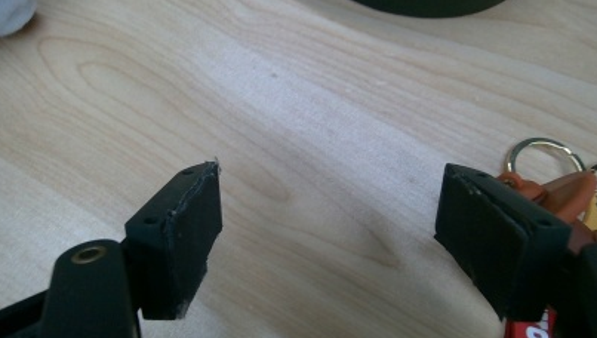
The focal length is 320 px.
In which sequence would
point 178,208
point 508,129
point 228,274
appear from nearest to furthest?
point 178,208 < point 228,274 < point 508,129

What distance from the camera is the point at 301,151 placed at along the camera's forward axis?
129mm

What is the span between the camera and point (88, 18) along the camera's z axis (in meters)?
0.142

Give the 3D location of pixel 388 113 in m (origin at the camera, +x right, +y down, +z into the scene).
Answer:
(0.038, -0.023, 0.135)

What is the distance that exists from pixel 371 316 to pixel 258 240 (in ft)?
0.160

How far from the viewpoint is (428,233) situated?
0.401 ft

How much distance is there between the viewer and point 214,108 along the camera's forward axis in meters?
0.133

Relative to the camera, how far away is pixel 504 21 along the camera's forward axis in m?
0.151

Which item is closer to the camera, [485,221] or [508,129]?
[485,221]

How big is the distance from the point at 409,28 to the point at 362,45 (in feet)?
0.081

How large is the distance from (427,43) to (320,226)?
96 mm

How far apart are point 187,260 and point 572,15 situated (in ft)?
0.658

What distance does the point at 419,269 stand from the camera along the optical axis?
11.9 cm

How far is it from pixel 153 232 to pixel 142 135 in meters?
0.075

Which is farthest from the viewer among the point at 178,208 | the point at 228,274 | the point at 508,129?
the point at 508,129

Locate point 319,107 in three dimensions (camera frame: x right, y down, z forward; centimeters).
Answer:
(0.9, -2.6, 13.5)

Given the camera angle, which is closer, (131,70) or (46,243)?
(46,243)

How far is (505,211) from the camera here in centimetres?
7.2

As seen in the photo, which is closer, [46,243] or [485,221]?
[485,221]

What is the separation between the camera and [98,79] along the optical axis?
0.134 m

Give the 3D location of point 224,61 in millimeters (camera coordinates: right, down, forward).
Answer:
(-32, -46, 139)

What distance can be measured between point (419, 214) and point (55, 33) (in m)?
0.170

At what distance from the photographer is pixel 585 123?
0.138m
